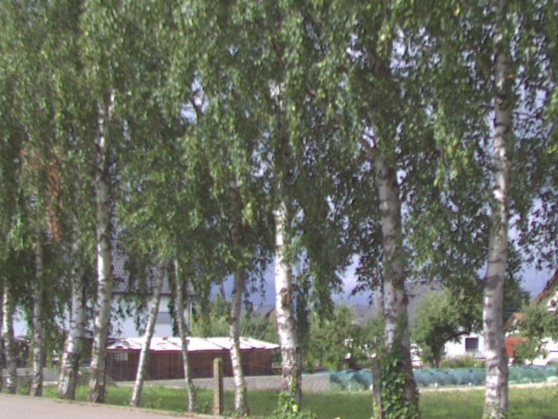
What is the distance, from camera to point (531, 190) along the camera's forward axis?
8.14 metres

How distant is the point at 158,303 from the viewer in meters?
13.3

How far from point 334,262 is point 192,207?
2854 millimetres

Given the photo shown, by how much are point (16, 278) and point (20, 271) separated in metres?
0.44

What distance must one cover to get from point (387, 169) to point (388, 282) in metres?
1.32

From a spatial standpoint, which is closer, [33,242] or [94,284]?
[94,284]

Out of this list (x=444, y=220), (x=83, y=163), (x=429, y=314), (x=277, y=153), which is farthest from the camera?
(x=429, y=314)

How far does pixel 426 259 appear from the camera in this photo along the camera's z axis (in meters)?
8.18

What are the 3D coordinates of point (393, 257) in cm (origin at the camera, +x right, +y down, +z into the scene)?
(140, 57, 919)

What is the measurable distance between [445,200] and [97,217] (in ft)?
21.9

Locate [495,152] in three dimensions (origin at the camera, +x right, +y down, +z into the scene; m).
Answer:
(2.47, -0.62, 8.72)

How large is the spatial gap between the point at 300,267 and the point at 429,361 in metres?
49.5

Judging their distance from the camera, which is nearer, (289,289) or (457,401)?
(289,289)

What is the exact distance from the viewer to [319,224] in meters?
10.2

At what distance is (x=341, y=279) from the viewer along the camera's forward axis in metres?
10.0

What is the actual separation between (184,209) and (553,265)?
5.18 m

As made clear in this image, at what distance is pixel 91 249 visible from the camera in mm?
12681

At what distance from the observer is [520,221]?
29.0 ft

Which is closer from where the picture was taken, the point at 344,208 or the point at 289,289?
the point at 344,208

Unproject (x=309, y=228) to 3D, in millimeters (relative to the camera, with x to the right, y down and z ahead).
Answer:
(416, 263, 10392)

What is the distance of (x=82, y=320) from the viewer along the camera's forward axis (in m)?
14.6

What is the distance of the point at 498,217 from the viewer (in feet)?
28.0

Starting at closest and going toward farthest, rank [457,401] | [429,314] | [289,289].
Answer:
[289,289] < [457,401] < [429,314]
